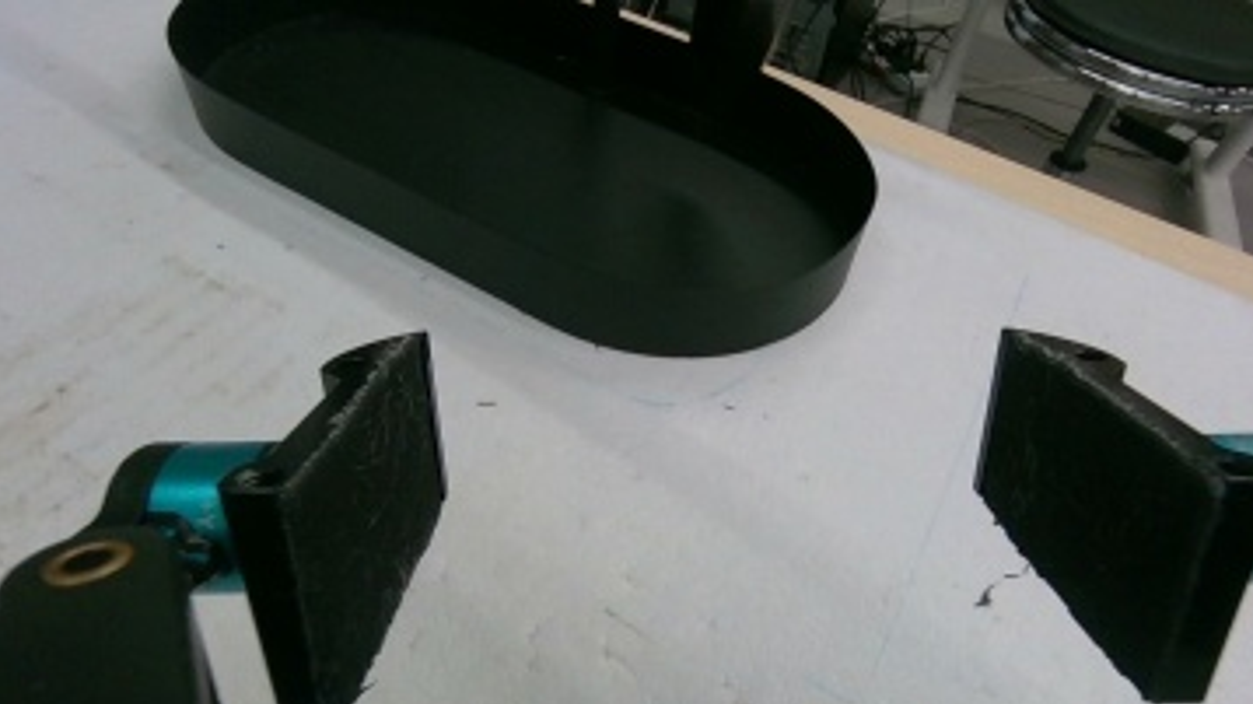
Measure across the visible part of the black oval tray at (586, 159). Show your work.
Actual size ~ 25.1 cm
Edges: (198, 107), (864, 220)
Apparent size = sqrt((864 - 198)**2 + (220 - 107)**2) = 676 px
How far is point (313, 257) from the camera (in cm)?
26.3
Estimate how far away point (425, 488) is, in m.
0.108
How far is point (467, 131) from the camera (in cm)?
32.2
